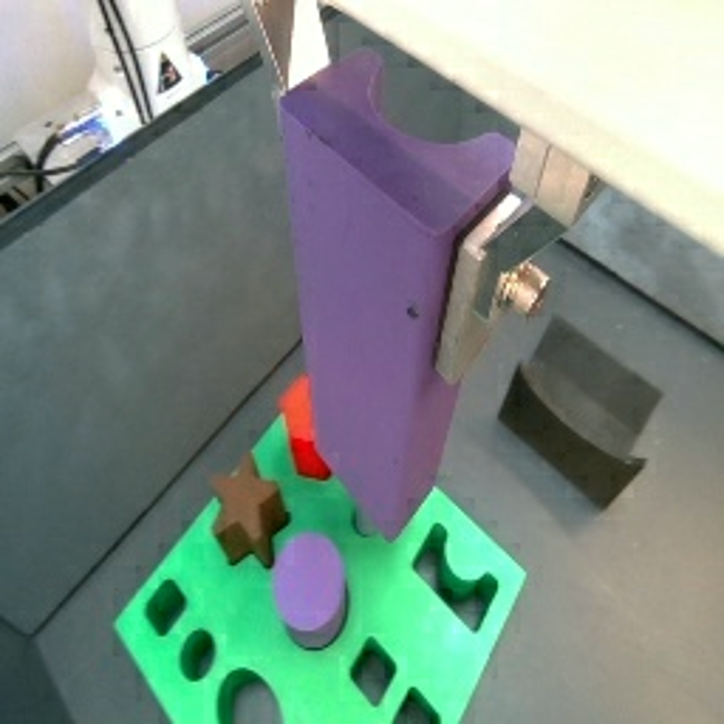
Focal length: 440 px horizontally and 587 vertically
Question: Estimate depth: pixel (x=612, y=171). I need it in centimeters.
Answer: Around 6.6 centimeters

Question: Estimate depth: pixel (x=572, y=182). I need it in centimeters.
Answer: Around 9.1 centimeters

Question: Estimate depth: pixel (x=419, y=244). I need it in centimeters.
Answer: Around 11.4 centimeters

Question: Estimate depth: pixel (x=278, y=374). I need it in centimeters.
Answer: Around 49.6 centimeters

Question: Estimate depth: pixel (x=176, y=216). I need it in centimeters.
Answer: Around 43.1 centimeters

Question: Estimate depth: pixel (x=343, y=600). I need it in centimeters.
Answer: Around 31.3 centimeters

